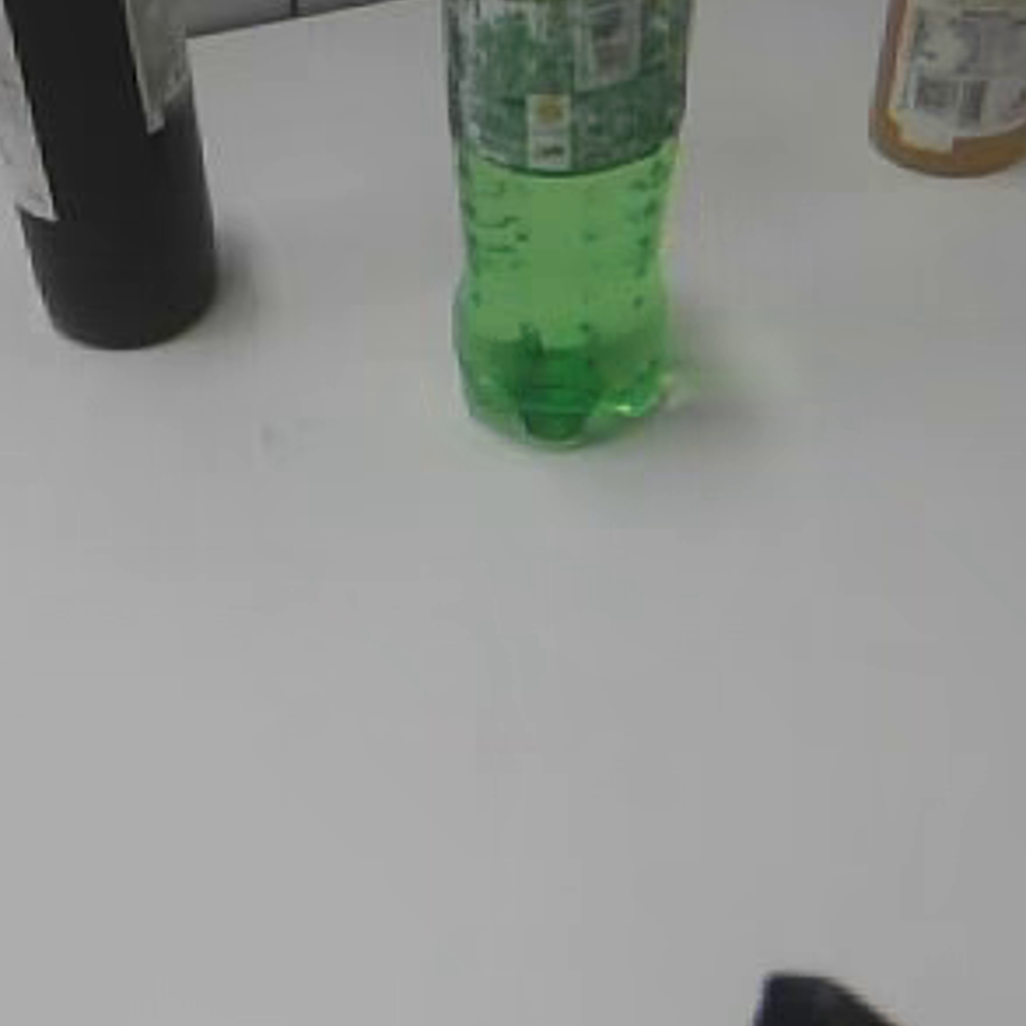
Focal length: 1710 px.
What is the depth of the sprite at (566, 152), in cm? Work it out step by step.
Real size ≈ 5.5 cm
Edges: (453, 152), (677, 152)
Apparent size = 677 - 453 = 224 px
Depth = focal length * real size / apparent size = 1710 * 5.5 / 224 = 42.0 cm
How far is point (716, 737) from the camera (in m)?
0.420
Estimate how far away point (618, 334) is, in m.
0.468
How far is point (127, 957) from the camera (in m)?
0.397
